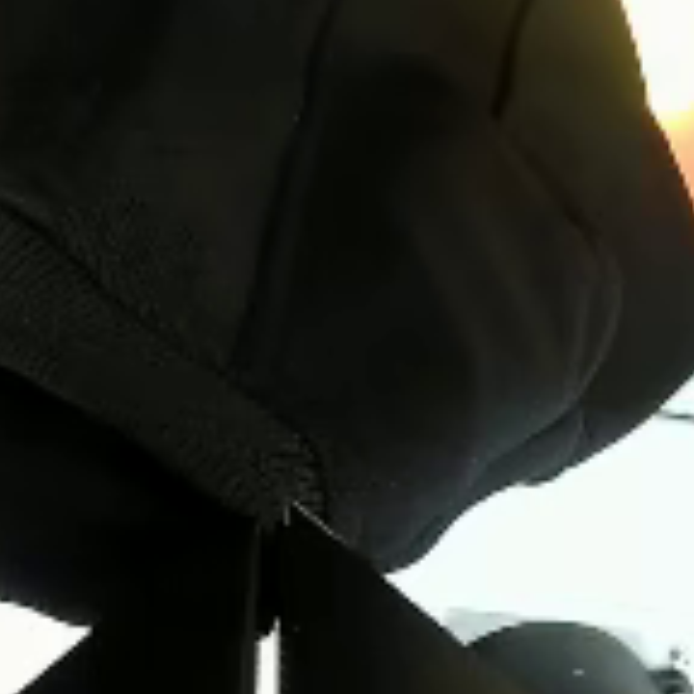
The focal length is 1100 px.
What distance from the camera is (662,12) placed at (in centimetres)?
37.4

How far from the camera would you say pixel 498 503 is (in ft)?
1.429

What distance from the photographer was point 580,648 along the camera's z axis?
0.439 metres

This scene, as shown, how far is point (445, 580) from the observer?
44.2 cm

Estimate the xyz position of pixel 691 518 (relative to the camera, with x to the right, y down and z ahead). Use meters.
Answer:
(0.136, 0.068, 0.446)

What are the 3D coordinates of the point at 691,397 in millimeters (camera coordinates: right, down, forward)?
(130, 20, 429)

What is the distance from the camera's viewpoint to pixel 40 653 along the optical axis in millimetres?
432

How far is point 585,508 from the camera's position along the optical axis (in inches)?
17.31

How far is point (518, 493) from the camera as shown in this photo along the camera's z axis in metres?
0.435

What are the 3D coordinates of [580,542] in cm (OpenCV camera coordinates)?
(9.3, 7.8, 44.4)

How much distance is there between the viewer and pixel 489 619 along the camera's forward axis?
0.449 metres

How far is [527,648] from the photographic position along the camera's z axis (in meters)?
0.436
